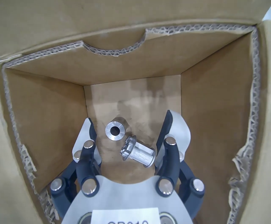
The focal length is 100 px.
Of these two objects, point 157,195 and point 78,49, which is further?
point 78,49

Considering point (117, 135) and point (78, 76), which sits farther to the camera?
point (117, 135)

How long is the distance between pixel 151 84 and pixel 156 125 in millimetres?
94

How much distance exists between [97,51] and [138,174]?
0.28 metres

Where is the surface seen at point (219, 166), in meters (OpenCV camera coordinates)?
(0.105, 0.066, 0.116)

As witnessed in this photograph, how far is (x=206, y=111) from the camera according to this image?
0.14 m

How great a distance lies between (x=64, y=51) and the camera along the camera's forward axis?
3.30 inches

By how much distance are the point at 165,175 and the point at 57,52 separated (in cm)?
12.7

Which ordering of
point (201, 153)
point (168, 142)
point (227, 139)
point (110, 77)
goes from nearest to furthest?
point (168, 142)
point (227, 139)
point (201, 153)
point (110, 77)

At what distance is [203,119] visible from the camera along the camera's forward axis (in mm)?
143

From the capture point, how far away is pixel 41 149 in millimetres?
125

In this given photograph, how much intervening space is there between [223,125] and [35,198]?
0.23m

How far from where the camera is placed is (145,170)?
25.6 centimetres

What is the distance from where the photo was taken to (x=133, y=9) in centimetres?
6.0

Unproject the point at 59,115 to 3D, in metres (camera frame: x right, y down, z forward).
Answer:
(-0.116, 0.006, 0.159)

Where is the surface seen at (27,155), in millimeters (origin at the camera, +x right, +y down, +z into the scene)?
(-118, 50, 108)

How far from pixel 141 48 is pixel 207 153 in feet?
0.52

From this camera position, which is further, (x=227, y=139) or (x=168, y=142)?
(x=227, y=139)

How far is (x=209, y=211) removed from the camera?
0.434ft

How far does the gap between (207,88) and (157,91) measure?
4.09 inches

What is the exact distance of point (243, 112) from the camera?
0.275 feet

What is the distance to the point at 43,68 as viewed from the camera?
110 mm

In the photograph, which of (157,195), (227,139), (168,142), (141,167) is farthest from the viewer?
(141,167)
